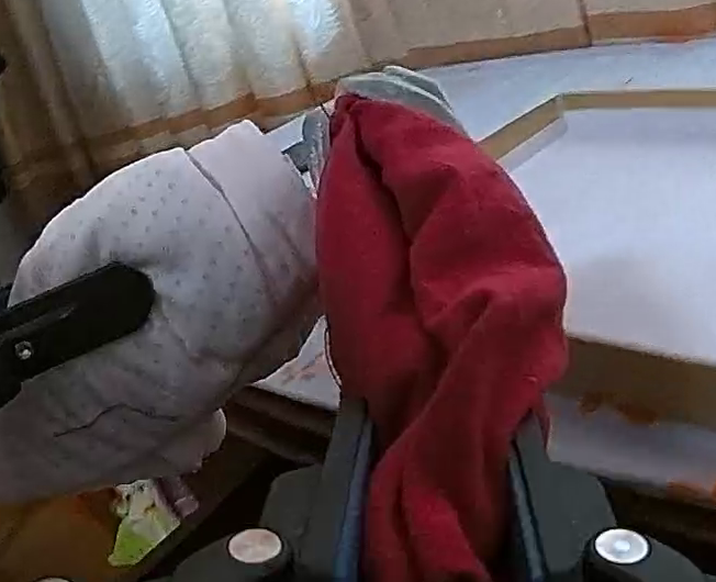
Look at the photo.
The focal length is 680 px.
1. How much extra distance from the camera does pixel 13,108 have compared with pixel 440,275?
A. 6.50 m B. 1.37 m C. 14.12 m D. 2.99 m
B.
2. am i right that pixel 259,58 is further from camera than pixel 436,225
A. Yes B. No
A.
3. Range to pixel 46,123?
A. 1.52 m B. 3.34 m
A.
4. Which one is deeper in the image, pixel 222,91 or pixel 4,119?
A. pixel 222,91 B. pixel 4,119
B.
